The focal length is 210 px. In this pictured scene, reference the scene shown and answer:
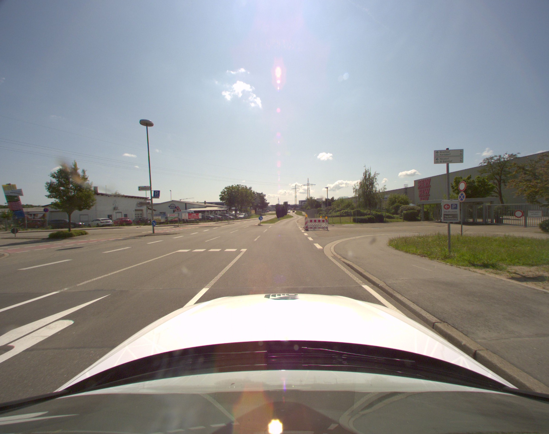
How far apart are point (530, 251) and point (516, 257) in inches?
14.8

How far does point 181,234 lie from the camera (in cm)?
1805

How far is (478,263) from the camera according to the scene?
531 centimetres

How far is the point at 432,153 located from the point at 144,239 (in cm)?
1705

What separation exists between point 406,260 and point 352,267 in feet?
5.64

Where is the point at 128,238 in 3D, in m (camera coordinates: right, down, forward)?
(-12.45, 1.86, 17.09)

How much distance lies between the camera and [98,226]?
99.8 feet

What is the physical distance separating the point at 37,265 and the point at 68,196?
16950 millimetres

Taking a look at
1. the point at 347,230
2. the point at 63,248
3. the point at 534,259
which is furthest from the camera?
the point at 347,230

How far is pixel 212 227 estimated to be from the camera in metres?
25.6

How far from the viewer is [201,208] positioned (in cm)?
6321

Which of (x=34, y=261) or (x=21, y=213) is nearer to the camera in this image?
(x=34, y=261)

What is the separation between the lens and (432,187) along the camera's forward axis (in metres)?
69.8

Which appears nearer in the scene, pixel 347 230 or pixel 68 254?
pixel 68 254

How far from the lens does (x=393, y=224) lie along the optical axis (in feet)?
77.5

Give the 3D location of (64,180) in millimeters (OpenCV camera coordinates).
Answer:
(-20522, -3351, 19678)

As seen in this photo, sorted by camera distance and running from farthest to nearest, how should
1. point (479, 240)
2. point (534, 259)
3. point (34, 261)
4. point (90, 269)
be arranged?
point (479, 240) → point (34, 261) → point (90, 269) → point (534, 259)

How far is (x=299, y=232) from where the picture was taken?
56.3 ft

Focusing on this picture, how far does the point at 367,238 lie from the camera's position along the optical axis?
1285 cm

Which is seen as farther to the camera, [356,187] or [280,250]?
[356,187]

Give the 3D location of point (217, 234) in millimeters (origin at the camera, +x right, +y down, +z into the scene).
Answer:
(-4966, 1537, 16796)

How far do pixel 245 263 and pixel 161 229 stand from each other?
22147mm

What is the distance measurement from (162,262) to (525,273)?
9.55 m
